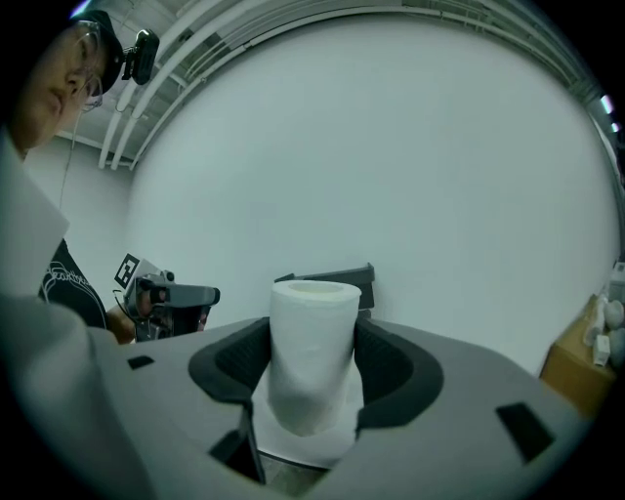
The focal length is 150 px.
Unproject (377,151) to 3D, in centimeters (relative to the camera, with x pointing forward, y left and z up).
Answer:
(29.1, -15.0, 22.2)

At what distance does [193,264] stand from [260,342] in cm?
56.0

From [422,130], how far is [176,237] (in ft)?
3.078

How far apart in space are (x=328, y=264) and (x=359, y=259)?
6.7cm

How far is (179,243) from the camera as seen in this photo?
0.498m

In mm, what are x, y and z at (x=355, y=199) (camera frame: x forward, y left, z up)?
(303, -93, 104)

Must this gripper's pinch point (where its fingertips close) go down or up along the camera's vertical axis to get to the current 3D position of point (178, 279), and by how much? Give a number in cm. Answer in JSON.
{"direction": "down", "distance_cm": 8.6}

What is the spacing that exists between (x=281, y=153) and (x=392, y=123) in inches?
11.89

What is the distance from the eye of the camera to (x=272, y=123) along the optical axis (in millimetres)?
380

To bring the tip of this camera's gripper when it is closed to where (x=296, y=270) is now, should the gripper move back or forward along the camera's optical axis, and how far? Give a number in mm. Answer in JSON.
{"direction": "forward", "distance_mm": 230}

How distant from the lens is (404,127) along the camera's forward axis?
0.270m

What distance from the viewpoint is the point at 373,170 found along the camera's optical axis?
0.962ft

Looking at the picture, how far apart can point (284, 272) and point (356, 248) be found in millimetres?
176

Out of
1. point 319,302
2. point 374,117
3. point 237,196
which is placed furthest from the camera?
point 237,196

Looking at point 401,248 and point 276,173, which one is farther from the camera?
point 276,173

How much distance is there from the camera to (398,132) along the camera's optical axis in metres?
0.275

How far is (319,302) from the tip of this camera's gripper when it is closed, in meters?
0.045

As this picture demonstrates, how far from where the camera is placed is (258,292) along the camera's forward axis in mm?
367

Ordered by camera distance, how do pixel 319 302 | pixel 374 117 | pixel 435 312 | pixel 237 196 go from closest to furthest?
pixel 319 302, pixel 435 312, pixel 374 117, pixel 237 196

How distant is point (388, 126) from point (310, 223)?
0.318m

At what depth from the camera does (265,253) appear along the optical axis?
363 millimetres

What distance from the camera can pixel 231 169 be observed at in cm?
41.6

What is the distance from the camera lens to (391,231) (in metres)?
0.281

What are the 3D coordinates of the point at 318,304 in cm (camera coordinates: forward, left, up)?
(7.1, -0.3, -2.8)

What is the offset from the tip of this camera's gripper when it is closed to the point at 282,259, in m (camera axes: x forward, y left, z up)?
(0.242, 0.065, 0.025)

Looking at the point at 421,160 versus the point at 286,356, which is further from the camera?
the point at 421,160
